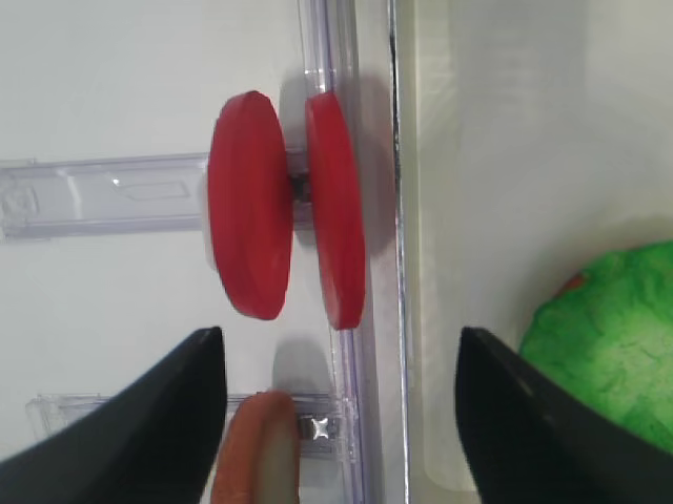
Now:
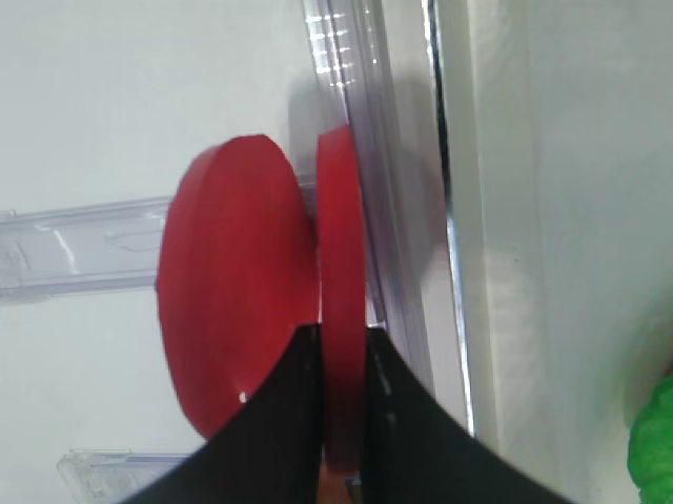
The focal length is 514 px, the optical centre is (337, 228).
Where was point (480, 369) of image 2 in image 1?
[409, 311]
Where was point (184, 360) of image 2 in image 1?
[220, 219]
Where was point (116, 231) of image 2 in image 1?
[123, 182]
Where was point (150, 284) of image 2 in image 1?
[146, 230]
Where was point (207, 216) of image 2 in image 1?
[239, 132]
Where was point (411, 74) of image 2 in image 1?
[374, 72]
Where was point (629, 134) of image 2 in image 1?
[519, 129]
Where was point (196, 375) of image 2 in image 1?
[226, 231]
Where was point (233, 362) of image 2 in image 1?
[247, 234]
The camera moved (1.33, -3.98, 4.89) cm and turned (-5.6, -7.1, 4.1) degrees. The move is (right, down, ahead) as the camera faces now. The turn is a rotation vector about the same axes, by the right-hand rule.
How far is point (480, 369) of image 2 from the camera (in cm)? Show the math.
Match in image 1: (409, 311)
Lens distortion: small
With the camera's turn undone = (409, 311) rotated by (5.6, 7.1, -4.1) degrees = (478, 254)
Disparity in y = 254 - 369 = -115 px
Pixels from centre = 254 - 228 = 26 px
Depth = (focal length * move down - pixels from centre * move ahead) / disparity = (514 * (-3.98) - 26 * 4.89) / (-115) = (-2045.72 - 127.14) / (-115) = -2172.86 / (-115) = 18.9 cm
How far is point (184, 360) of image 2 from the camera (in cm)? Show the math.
Match in image 1: (220, 219)
Lens distortion: small
With the camera's turn undone = (220, 219) rotated by (5.6, 7.1, -4.1) degrees = (283, 175)
Disparity in y = 175 - 360 = -185 px
Pixels from centre = 175 - 228 = -53 px
Depth = (focal length * move down - pixels from centre * move ahead) / disparity = (514 * (-3.98) - (-53) * 4.89) / (-185) = (-2045.72 - (-259.17)) / (-185) = -1786.55 / (-185) = 9.7 cm
